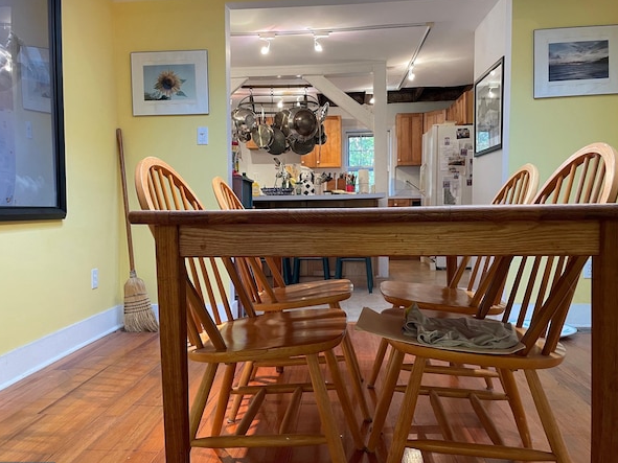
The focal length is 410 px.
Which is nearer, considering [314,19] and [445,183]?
[314,19]

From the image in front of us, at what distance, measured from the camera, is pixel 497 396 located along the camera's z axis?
1.40 m

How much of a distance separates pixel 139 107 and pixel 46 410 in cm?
197

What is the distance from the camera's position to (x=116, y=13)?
2.79 meters

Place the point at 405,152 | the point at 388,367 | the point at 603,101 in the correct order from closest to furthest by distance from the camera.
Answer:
the point at 388,367 < the point at 603,101 < the point at 405,152

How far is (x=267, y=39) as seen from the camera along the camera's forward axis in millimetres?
3665

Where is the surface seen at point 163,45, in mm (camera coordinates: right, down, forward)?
(-970, -1241, 2787)

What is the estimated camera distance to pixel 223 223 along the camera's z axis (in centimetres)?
86

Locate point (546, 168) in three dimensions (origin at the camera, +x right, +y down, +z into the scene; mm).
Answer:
(1493, -394, 2618)

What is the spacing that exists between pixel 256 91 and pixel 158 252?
5170 millimetres

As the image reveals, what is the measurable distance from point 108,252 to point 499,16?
313 centimetres

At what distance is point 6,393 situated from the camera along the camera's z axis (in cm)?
172

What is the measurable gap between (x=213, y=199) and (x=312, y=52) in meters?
2.11

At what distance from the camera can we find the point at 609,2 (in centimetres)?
254

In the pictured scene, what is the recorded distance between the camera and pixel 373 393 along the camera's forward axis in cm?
172

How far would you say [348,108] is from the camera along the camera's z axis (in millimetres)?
4539

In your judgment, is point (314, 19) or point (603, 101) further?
point (314, 19)

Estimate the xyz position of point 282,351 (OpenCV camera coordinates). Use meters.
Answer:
(-0.06, 0.29, 1.01)

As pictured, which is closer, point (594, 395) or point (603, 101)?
point (594, 395)

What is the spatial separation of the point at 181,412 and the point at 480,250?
28.9 inches

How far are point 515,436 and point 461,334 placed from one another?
0.56m

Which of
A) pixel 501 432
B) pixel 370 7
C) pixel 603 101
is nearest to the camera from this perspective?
pixel 501 432

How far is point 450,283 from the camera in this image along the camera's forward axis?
1810 millimetres
